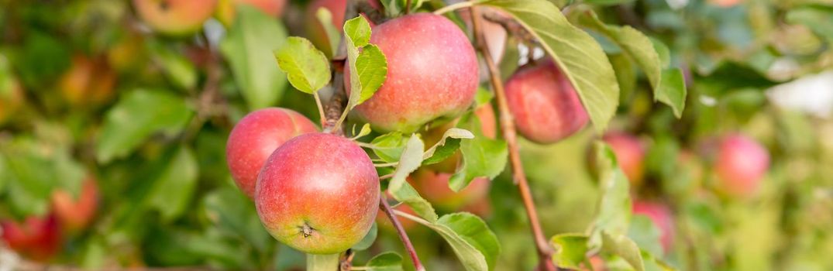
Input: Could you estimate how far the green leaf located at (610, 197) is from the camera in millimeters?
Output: 804 mm
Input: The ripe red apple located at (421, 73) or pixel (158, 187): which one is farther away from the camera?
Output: Pixel (158, 187)
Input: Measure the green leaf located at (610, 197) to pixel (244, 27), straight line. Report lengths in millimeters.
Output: 321 mm
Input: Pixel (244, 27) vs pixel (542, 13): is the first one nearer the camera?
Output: No
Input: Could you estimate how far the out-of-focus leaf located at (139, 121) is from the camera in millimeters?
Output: 1025 mm
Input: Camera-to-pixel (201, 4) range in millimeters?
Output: 1012 mm
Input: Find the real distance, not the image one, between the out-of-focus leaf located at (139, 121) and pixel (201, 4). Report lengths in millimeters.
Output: 111 mm
